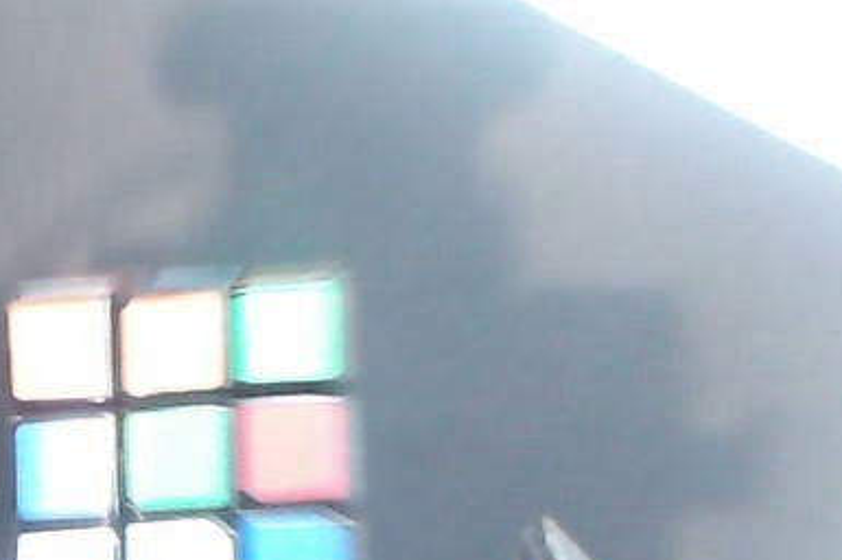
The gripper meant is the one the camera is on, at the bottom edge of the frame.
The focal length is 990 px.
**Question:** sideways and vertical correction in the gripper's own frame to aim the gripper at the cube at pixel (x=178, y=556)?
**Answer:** left by 8 mm, down by 62 mm

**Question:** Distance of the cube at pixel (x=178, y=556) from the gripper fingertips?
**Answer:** 78 mm

